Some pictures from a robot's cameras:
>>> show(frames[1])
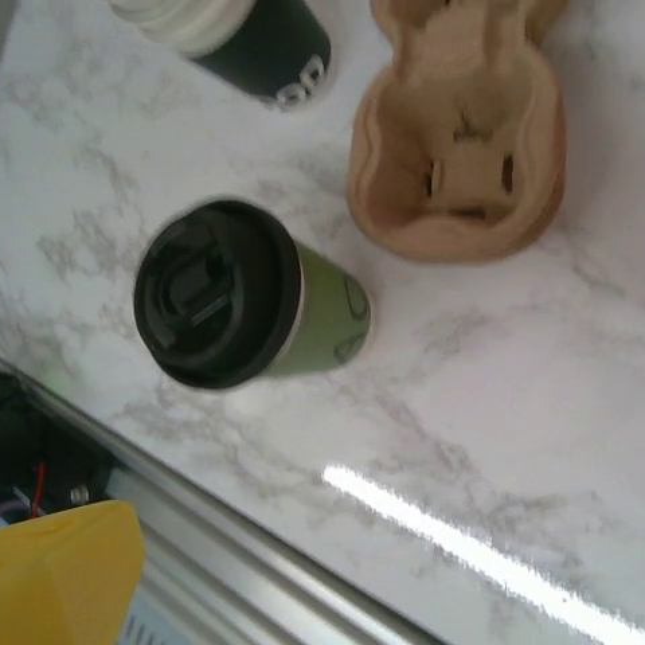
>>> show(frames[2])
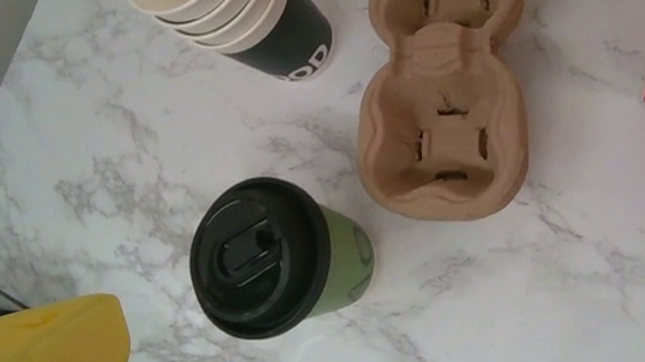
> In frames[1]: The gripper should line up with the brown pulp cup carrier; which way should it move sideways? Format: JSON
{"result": "right"}
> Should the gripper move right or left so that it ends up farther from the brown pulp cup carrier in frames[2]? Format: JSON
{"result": "left"}
